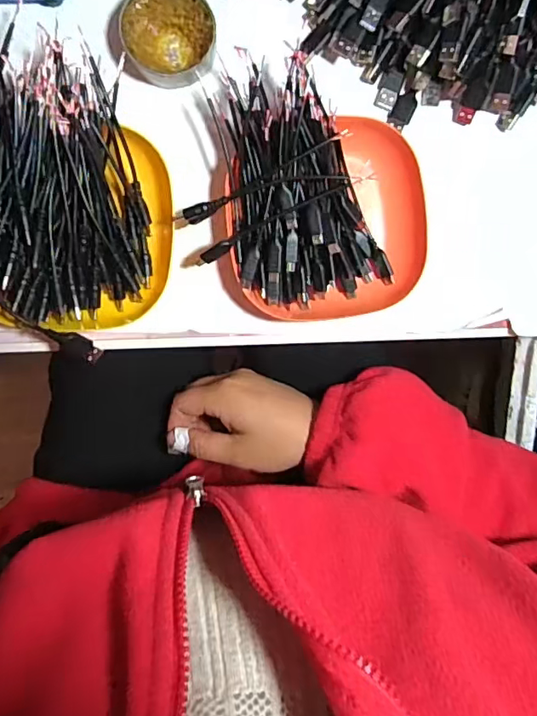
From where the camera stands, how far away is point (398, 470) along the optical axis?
36.7 centimetres

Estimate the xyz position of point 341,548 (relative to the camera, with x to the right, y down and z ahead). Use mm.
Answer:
(39, 96, 293)

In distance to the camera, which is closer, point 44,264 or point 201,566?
point 201,566

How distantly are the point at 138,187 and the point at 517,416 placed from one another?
0.379m

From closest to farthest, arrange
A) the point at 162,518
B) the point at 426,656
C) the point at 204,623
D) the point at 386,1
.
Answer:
1. the point at 426,656
2. the point at 204,623
3. the point at 162,518
4. the point at 386,1

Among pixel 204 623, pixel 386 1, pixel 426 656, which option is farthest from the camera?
pixel 386 1

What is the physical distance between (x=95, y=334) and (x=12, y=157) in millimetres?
129

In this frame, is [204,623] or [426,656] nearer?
[426,656]

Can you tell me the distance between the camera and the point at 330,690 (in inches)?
8.22

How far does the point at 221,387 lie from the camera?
0.407m

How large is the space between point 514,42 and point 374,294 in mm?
199

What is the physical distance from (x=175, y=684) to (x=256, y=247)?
0.241 metres

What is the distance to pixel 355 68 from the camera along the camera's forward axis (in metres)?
0.368

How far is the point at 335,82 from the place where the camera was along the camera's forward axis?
37.3 cm

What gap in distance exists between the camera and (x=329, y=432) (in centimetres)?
37.7

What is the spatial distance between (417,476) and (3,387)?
2.605 feet

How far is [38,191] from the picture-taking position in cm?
34.4

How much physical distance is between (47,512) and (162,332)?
183mm

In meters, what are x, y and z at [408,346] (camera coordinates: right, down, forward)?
(0.223, -0.021, 0.842)

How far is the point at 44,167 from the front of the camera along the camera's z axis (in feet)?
1.126

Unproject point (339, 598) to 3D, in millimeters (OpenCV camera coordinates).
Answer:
(35, 111, 272)

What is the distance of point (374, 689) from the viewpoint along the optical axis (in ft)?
0.672
